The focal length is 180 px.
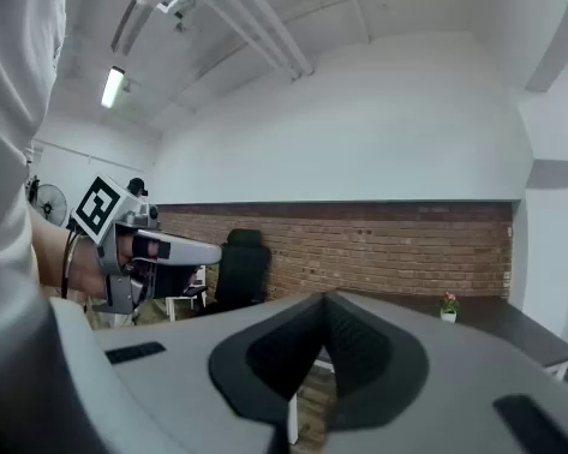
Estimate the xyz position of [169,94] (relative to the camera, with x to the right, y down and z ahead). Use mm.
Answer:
(-2058, -2133, 2463)

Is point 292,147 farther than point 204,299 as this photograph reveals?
No

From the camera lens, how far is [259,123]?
71.91 inches

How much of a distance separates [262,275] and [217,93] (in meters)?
2.731

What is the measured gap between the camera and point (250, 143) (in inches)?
73.78

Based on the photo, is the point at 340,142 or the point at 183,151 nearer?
the point at 340,142

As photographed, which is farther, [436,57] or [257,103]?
[257,103]

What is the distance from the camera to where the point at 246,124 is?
1956mm

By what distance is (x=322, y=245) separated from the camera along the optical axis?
58.20 inches

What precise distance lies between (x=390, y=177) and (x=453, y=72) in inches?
42.64

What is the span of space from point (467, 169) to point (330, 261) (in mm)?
1207

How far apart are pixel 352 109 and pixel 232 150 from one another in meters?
1.429

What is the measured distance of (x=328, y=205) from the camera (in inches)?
57.56

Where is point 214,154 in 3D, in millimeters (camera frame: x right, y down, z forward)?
(-941, -922, 2261)

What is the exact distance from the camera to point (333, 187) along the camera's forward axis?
1.301 m

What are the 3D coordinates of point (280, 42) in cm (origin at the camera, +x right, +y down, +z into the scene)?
(-13.3, -174.8, 125.4)

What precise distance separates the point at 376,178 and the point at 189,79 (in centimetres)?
301.1

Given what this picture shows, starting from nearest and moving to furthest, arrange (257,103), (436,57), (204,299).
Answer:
(436,57) < (204,299) < (257,103)

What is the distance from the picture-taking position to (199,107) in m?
2.783

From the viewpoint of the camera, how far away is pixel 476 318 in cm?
56.0

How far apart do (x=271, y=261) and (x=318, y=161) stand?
3.348 ft

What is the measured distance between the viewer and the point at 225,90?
2.332 m

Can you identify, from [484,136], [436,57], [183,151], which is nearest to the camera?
[484,136]
